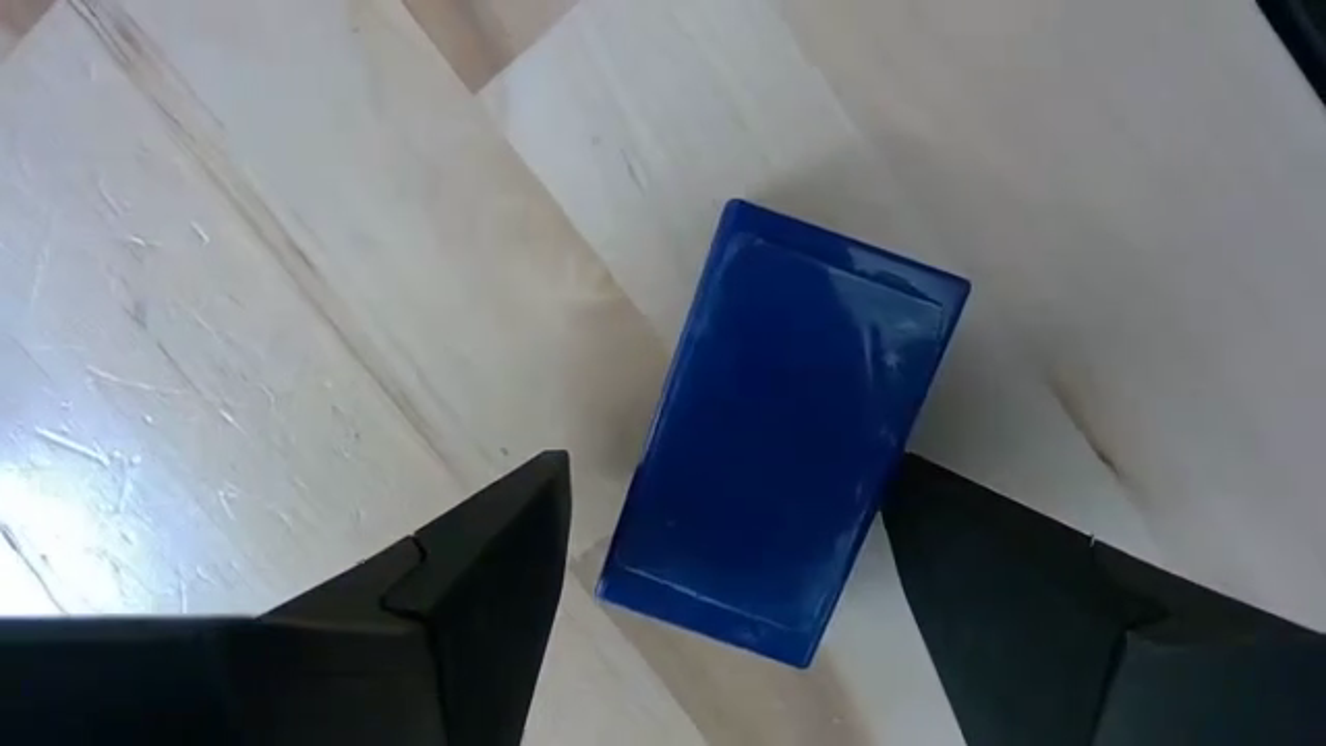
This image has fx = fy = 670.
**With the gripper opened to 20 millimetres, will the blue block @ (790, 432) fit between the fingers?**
No

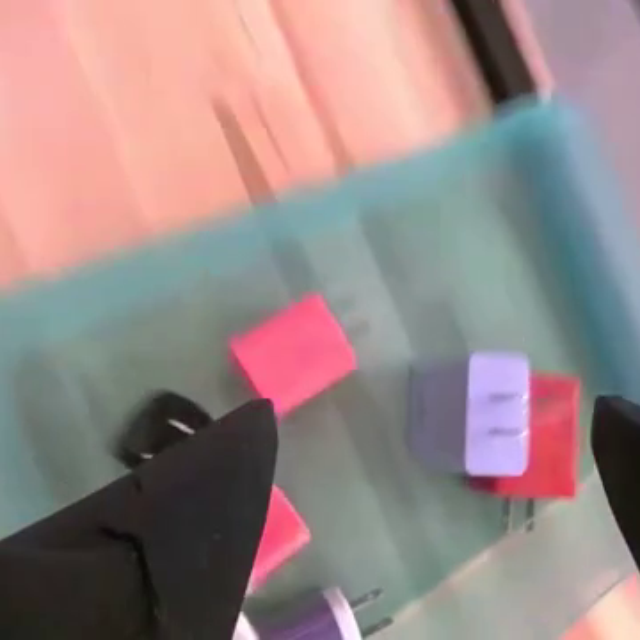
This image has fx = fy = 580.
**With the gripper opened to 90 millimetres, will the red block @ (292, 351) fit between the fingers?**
Yes

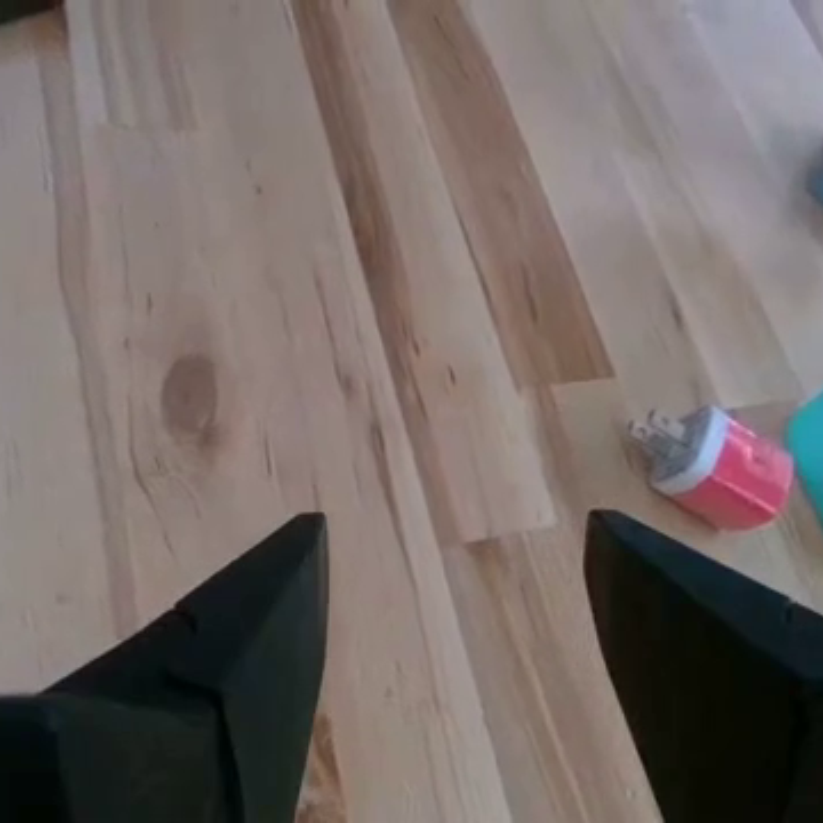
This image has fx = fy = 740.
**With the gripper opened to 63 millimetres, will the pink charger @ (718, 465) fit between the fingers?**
Yes

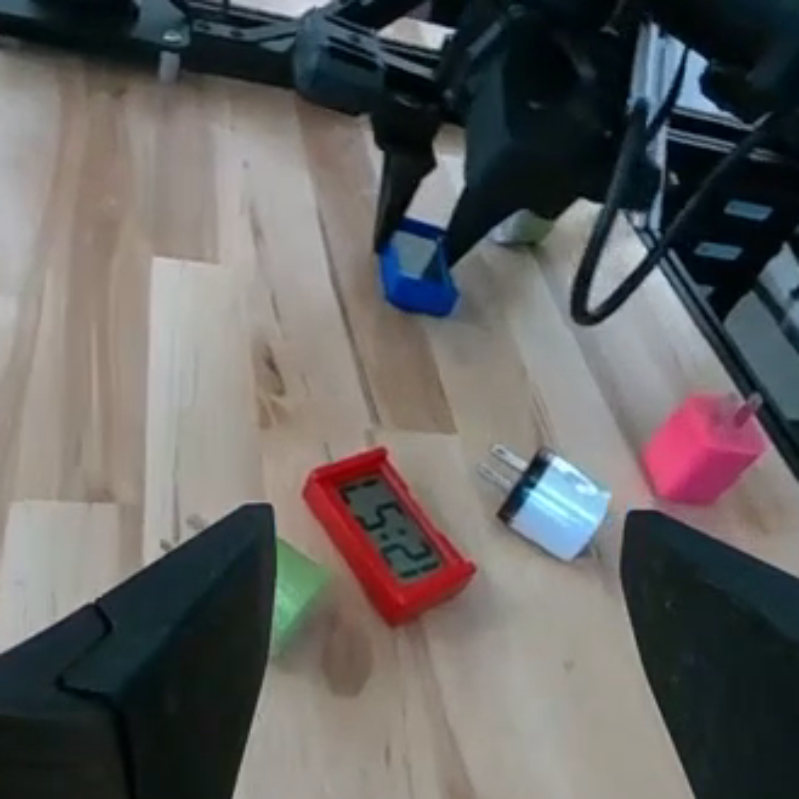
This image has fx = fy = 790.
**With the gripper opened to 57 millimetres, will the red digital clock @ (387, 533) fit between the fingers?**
Yes

